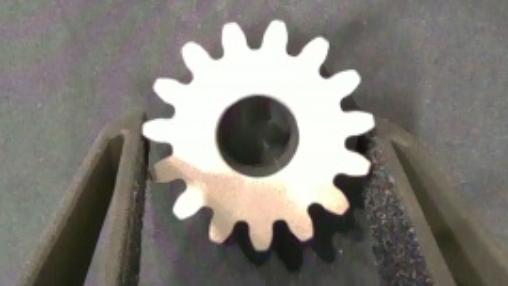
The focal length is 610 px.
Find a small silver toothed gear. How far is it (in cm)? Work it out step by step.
Location: (249, 198)
Endpoints: (233, 24), (280, 220)
Size in the image = sqrt((280 - 233)^2 + (220 - 24)^2) = 202 px
Physical size ≈ 3.8 cm
Distance from the camera = focal length * physical size / size in the image = 610 * 3.8 / 202 = 11.5 cm
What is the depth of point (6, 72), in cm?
14.1
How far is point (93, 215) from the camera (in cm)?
9.8
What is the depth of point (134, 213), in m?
0.096
